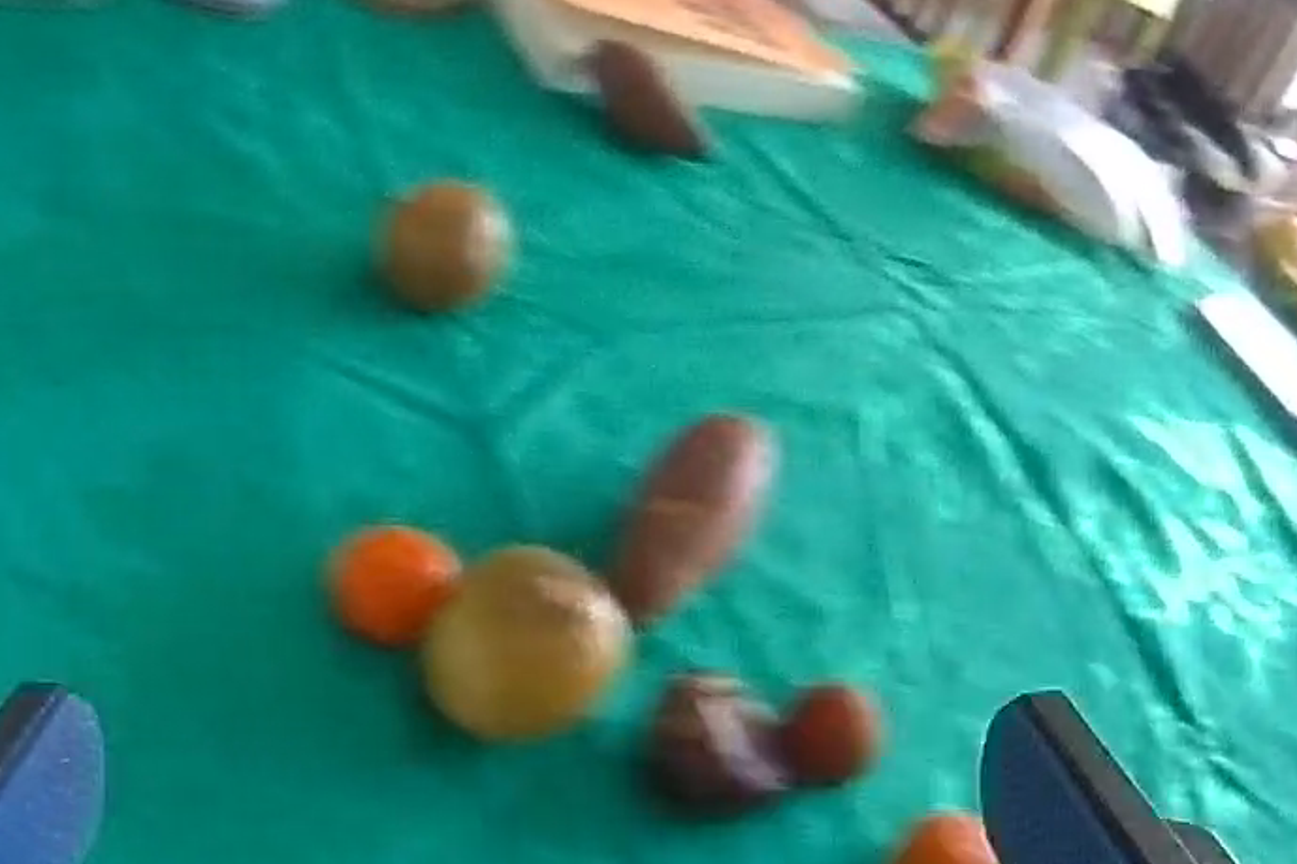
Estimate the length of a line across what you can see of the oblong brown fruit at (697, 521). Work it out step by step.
True size ≈ 3.7 cm
Opposite edges: (640, 480), (736, 550)
Apparent size = √((736 - 640)² + (550 - 480)²) = 119 px
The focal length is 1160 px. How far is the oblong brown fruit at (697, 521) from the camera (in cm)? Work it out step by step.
Depth = focal length × true size / apparent size = 1160 × 3.7 / 119 = 36.1 cm
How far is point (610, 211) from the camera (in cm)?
52.9
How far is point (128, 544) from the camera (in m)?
0.32
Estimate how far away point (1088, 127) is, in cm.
69.7
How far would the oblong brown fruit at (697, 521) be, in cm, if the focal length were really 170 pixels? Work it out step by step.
Depth = focal length × true size / apparent size = 170 × 3.7 / 119 = 5.3 cm
